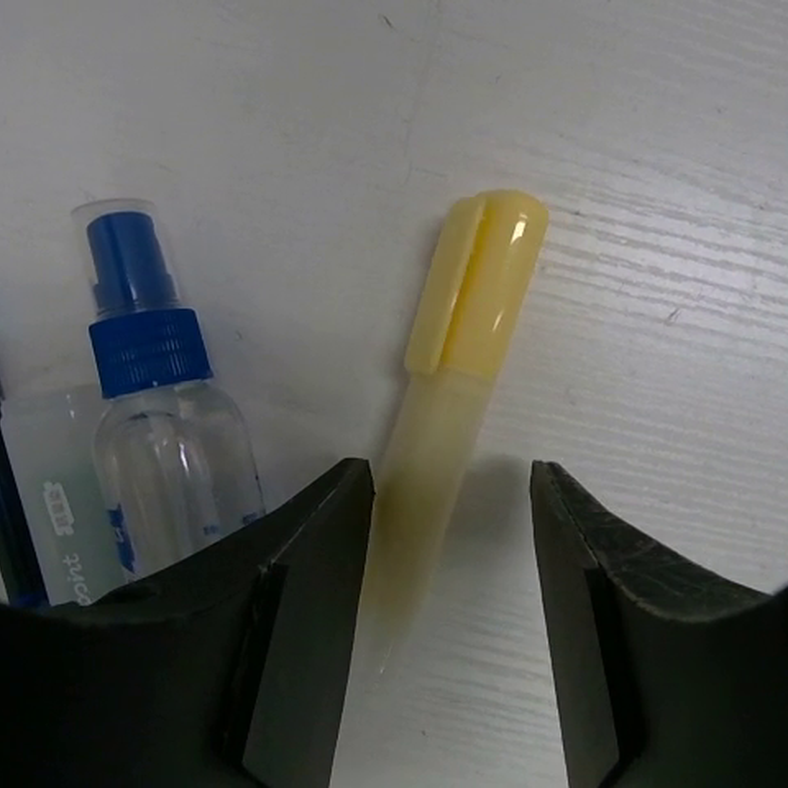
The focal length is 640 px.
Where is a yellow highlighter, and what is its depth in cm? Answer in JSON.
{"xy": [493, 230], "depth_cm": 14.3}
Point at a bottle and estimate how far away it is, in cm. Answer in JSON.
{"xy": [171, 444], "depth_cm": 13.8}
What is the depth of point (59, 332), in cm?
15.7
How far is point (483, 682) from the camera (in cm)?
16.8
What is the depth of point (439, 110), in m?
0.15
